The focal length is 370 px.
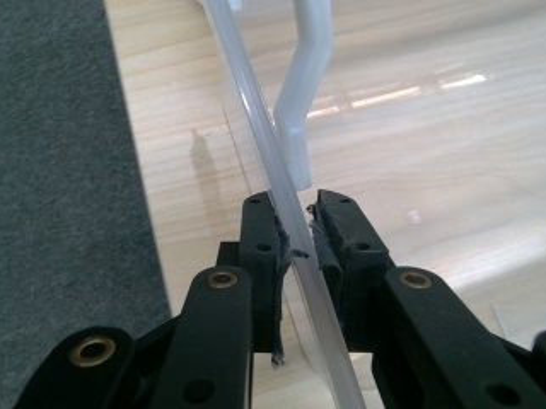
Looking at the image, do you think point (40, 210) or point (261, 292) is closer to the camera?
point (261, 292)

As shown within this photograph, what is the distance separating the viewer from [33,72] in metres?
0.858

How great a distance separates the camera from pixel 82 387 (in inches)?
2.02

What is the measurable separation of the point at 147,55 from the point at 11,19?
3.161 ft

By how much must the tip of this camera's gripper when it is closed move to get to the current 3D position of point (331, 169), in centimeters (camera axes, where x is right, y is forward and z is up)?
(2.3, 7.7, 2.5)

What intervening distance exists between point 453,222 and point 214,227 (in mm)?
120

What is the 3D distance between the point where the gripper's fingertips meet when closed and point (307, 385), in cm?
9.5

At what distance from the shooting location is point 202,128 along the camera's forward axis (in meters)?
0.190

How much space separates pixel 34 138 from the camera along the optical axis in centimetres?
82.8

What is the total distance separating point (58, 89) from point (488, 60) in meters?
0.917

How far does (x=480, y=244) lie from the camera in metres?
0.188

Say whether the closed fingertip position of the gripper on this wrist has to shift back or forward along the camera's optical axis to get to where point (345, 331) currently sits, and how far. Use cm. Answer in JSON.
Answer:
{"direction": "back", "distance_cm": 2.9}

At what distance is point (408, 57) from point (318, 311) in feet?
0.574

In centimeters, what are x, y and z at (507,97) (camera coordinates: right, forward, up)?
(13.0, 20.7, 5.9)

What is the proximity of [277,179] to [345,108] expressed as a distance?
119 mm

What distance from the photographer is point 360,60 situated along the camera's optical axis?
205 millimetres

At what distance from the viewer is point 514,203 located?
0.637ft

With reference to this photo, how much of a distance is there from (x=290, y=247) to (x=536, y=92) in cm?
20.0

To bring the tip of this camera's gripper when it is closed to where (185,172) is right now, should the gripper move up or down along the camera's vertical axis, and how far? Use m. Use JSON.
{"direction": "up", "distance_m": 0.023}

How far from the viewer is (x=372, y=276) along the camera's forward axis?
8.2 cm

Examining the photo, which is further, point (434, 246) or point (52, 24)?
point (52, 24)

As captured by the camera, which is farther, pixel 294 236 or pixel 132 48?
pixel 132 48

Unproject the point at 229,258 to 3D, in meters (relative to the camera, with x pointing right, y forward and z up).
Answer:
(-0.010, 0.088, -0.013)

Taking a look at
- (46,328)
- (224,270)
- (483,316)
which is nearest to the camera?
(224,270)

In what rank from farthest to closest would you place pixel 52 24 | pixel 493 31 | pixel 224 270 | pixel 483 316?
pixel 52 24 → pixel 493 31 → pixel 483 316 → pixel 224 270

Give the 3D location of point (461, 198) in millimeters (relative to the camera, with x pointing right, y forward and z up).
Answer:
(97, 192, 3)

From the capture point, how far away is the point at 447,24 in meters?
0.214
